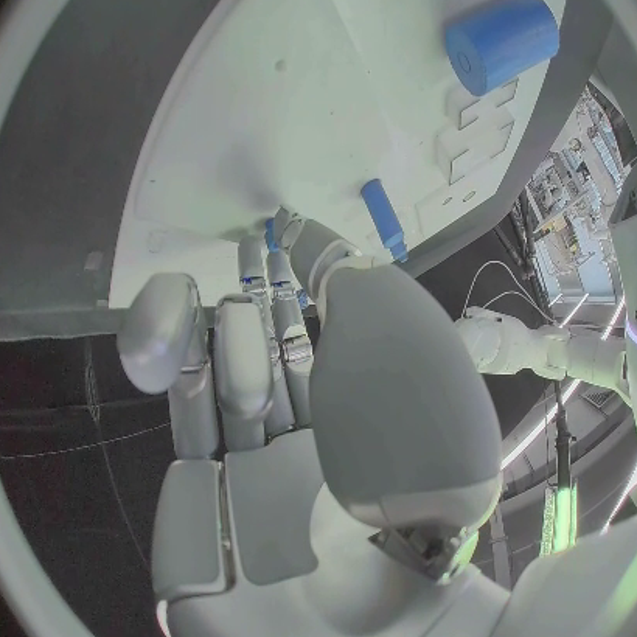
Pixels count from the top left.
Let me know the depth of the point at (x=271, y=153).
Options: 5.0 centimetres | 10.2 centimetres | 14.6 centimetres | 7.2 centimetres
10.2 centimetres
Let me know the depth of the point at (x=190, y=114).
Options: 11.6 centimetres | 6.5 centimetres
6.5 centimetres
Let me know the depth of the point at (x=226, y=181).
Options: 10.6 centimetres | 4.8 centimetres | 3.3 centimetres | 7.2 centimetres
10.6 centimetres
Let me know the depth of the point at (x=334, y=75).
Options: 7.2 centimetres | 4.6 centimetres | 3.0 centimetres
7.2 centimetres
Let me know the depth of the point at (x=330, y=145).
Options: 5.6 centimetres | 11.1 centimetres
11.1 centimetres
